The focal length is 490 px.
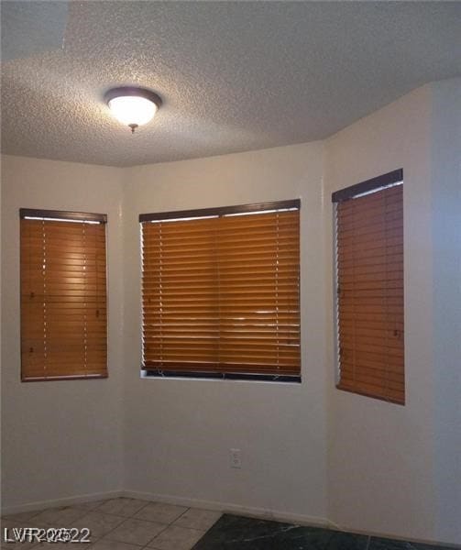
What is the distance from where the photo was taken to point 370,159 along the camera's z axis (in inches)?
113

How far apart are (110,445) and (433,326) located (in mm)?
2569

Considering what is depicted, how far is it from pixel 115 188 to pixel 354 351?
2.20 m

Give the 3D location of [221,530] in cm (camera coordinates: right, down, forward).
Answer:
(-3, 72, 137)

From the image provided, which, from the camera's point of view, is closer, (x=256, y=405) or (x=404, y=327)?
(x=404, y=327)

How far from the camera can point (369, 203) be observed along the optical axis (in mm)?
2895

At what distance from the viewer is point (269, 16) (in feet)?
6.09

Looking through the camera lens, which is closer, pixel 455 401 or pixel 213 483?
pixel 455 401

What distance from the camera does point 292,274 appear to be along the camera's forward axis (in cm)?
337

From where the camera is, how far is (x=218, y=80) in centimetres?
240

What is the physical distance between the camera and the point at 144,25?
1.91 metres

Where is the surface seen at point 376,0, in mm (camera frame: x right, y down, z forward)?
(527, -992, 1766)

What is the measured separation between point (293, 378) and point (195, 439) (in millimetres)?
874

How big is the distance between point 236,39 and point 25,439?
3037 millimetres

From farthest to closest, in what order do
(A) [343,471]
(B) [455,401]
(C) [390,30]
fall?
(A) [343,471] → (B) [455,401] → (C) [390,30]

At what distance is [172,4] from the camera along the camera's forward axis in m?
1.77

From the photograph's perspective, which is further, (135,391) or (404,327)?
(135,391)

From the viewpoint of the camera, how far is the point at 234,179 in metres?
3.56

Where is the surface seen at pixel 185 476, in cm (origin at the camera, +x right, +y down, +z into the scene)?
(-33, 148, 360)

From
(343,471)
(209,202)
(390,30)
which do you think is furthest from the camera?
(209,202)

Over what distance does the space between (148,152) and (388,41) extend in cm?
192

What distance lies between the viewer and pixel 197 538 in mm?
3092

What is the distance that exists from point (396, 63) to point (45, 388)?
10.2ft
